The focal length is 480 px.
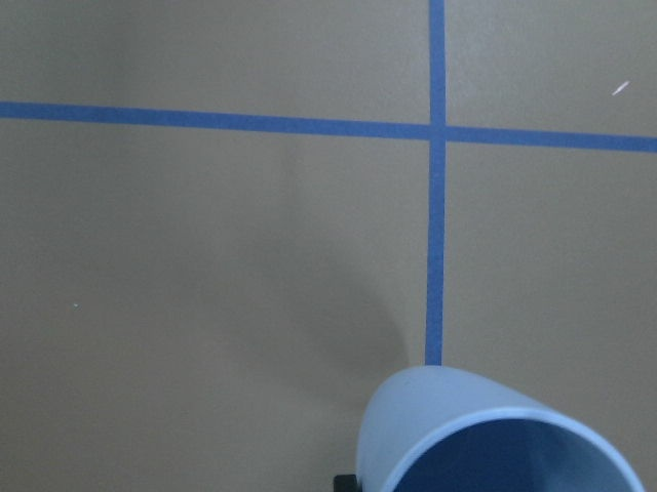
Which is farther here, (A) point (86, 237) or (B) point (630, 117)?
(B) point (630, 117)

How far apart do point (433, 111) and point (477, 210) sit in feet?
0.222

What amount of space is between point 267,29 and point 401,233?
0.152 meters

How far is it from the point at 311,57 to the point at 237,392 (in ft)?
0.677

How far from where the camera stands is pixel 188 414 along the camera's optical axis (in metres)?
0.271

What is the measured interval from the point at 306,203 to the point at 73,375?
165 millimetres

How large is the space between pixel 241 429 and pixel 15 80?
0.247 meters

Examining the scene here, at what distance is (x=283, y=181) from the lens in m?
0.287

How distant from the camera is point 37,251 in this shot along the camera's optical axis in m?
0.275

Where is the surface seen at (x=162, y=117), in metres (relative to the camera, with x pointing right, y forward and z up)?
(-0.100, 0.287, 0.079)

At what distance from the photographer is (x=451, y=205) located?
29.1 cm

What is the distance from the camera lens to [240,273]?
0.281m

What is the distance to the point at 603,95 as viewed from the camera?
0.304 metres

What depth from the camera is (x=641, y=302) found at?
291 millimetres

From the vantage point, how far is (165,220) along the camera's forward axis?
0.922 feet

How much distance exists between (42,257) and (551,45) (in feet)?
1.109

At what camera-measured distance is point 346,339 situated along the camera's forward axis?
0.280 metres

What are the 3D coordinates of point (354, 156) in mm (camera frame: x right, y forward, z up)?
(16, 291, 57)

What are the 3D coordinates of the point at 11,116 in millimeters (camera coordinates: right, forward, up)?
(-188, 282, 79)

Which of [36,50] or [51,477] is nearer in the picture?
[51,477]
